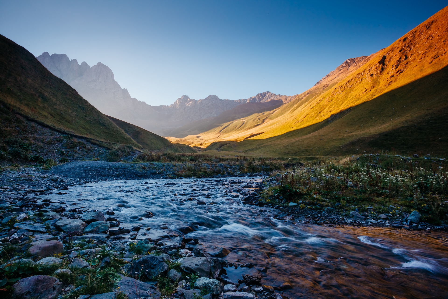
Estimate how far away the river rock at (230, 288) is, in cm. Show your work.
Edge pixels: (223, 288), (236, 287)
True span: about 31.6 cm
Apparent span = sqrt((236 - 223)^2 + (288 - 287)^2) = 13 px
Focal length: about 180 px
Distance from the camera = focal length * true span / apparent span = 180 * 31.6 / 13 = 437.5 cm
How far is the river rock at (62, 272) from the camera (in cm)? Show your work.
Edge pixels: (54, 271), (71, 271)
True span: about 33.6 cm
Apparent span = 71 - 54 = 17 px
Distance from the camera = focal length * true span / apparent span = 180 * 33.6 / 17 = 355.8 cm
